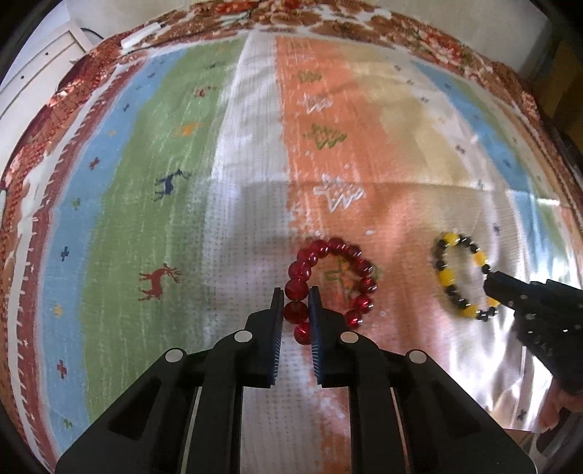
- Tell me which of pixel x=231, y=352 and pixel x=132, y=206 is more distant from the lens.
- Pixel x=132, y=206.
- What is the distance between the camera and pixel x=223, y=335? Roughly is fine.
- 13 cm.
- Distance from camera to pixel x=459, y=117: does it exceed 21 cm?
- Yep.
- Tell me the distance from the camera to pixel x=277, y=314. Roughly is fine.
- 10 cm.
- Pixel x=477, y=279 vs pixel x=415, y=175, which is nearer the lens?
- Pixel x=477, y=279.
- How far off is pixel x=132, y=206 from pixel x=223, y=335? Roughly is fine.
- 14 cm.
